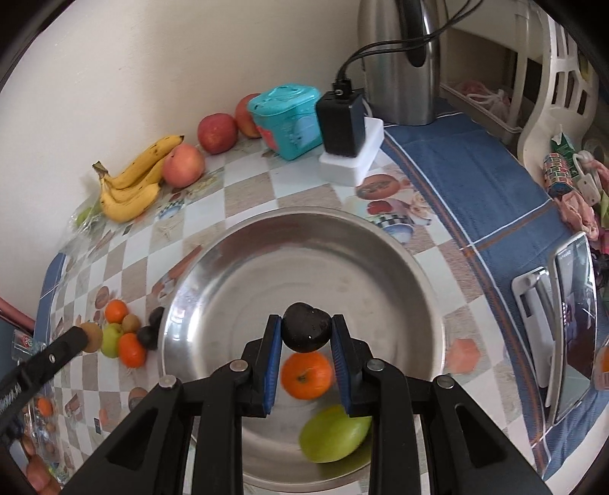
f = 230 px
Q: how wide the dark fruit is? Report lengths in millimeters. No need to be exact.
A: roughly 26 mm
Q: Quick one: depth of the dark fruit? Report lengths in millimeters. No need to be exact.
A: roughly 110 mm
